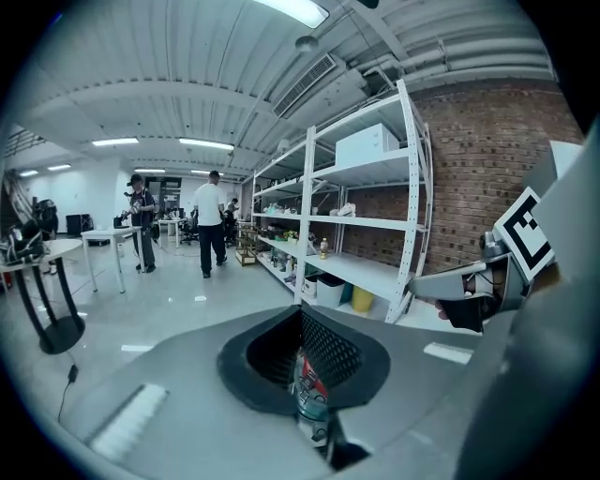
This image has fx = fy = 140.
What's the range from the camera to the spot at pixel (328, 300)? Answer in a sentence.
The spot at pixel (328, 300) has a depth from the camera of 114.7cm.
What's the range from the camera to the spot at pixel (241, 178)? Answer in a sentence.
The spot at pixel (241, 178) has a depth from the camera of 539.9cm.
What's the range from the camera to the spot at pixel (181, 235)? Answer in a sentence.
The spot at pixel (181, 235) has a depth from the camera of 392.5cm.
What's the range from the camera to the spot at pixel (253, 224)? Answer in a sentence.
The spot at pixel (253, 224) has a depth from the camera of 304.9cm.
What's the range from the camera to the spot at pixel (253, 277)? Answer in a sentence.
The spot at pixel (253, 277) has a depth from the camera of 213.9cm.
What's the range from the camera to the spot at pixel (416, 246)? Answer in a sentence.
The spot at pixel (416, 246) has a depth from the camera of 108.5cm.
